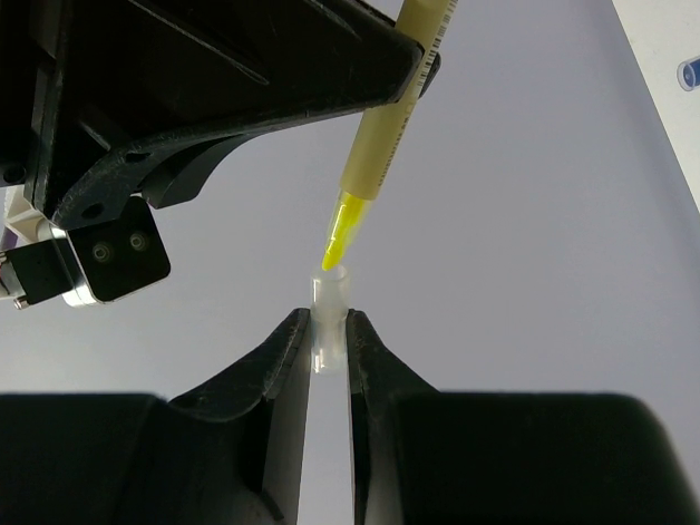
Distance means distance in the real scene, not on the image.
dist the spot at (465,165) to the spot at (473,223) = 8 cm.
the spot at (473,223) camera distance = 61 cm.
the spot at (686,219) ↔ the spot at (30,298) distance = 68 cm.
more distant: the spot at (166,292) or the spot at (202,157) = The spot at (166,292).
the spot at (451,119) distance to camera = 62 cm.
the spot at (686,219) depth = 55 cm.
